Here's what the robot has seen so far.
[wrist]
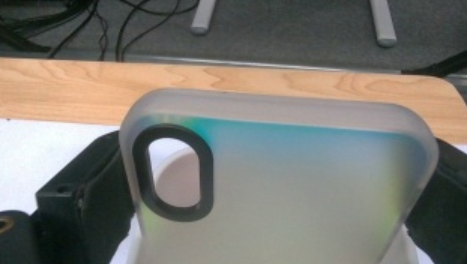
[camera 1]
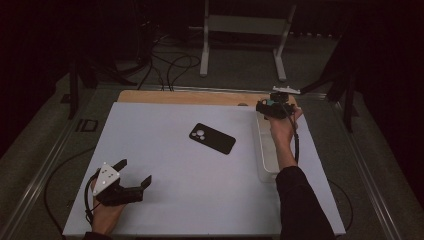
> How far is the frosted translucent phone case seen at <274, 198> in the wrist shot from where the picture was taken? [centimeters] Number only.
7.6
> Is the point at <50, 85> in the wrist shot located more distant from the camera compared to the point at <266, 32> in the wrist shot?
No
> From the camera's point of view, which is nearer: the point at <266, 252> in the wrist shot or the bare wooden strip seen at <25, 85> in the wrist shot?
point at <266, 252> in the wrist shot
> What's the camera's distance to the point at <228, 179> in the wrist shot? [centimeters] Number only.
7.3
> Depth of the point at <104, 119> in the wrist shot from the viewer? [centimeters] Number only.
29.7
